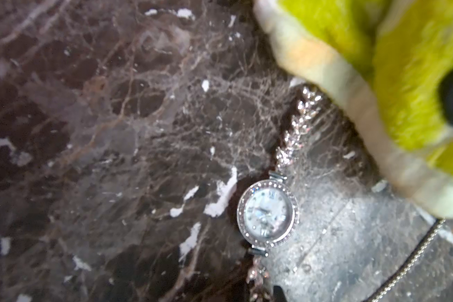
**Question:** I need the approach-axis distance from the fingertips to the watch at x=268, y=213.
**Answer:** 1.8 cm

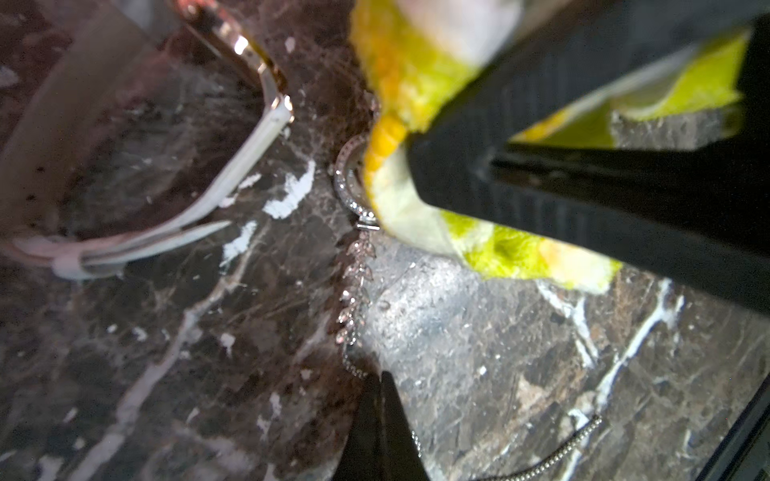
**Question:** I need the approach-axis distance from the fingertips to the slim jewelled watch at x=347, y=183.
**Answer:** 2.7 cm

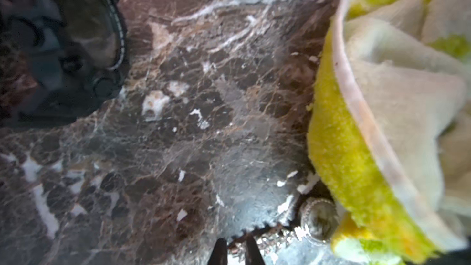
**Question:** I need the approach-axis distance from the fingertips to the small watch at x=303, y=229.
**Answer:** 2.9 cm

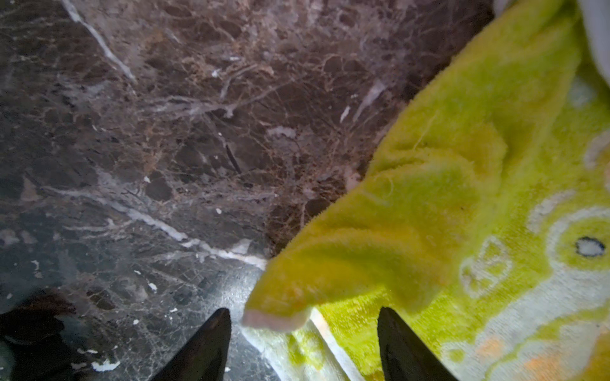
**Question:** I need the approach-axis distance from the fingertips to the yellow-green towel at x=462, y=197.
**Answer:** 2.7 cm

